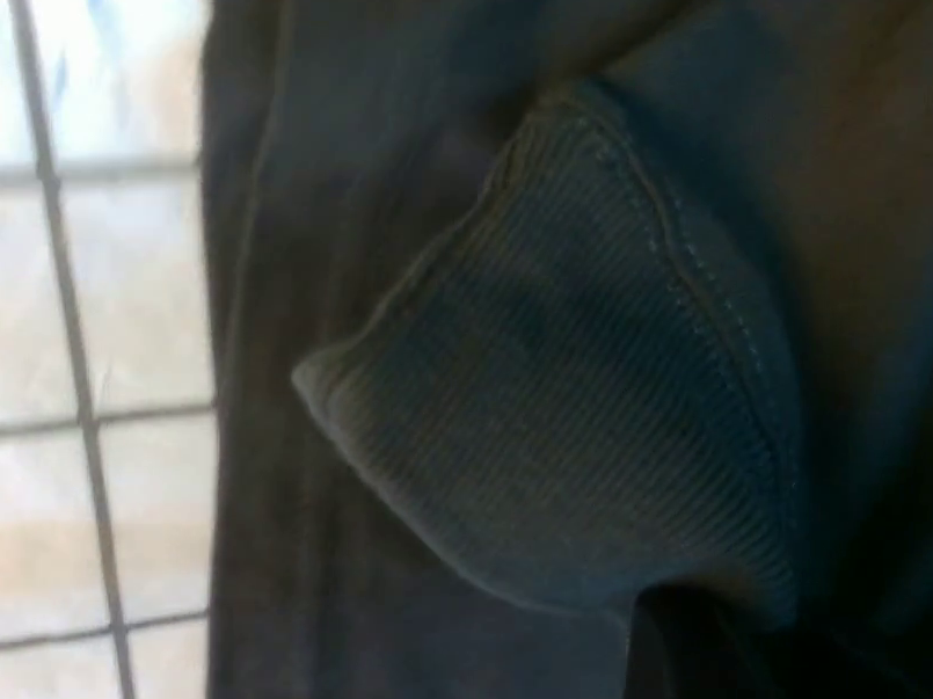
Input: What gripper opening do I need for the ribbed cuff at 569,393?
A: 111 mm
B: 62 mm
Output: B: 62 mm
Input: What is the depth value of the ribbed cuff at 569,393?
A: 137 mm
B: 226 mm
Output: A: 137 mm
